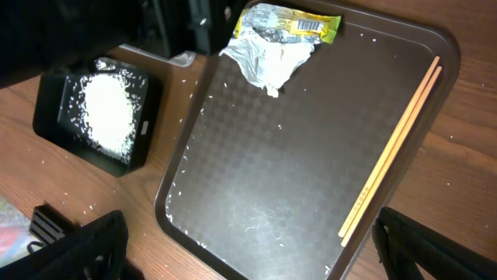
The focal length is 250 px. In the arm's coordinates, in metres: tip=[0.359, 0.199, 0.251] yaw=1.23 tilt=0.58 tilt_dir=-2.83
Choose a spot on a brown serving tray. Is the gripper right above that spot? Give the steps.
Brown serving tray: pixel (275, 158)
Spot straight below the gripper: (318, 169)
Error right in the picture ≈ -0.060 m
Error up in the picture ≈ 0.013 m
Picture right, in the arm's axes = (cos(yaw), sin(yaw)) = (cos(1.23), sin(1.23)) = (0.334, 0.942)
Picture up, in the arm's axes = (-sin(yaw), cos(yaw)) = (-0.942, 0.334)
Move = error right × picture right + error up × picture up = -0.060 × (0.334, 0.942) + 0.013 × (-0.942, 0.334) = (-0.032, -0.052) m
Goal = tip + move = (0.359, 0.199) + (-0.032, -0.052) = (0.327, 0.147) m
Distance to move = √((-0.032)² + (-0.052)²) = 0.061 m
Lined up (within 0.02 m)? 0.061 ≥ 0.02, so no
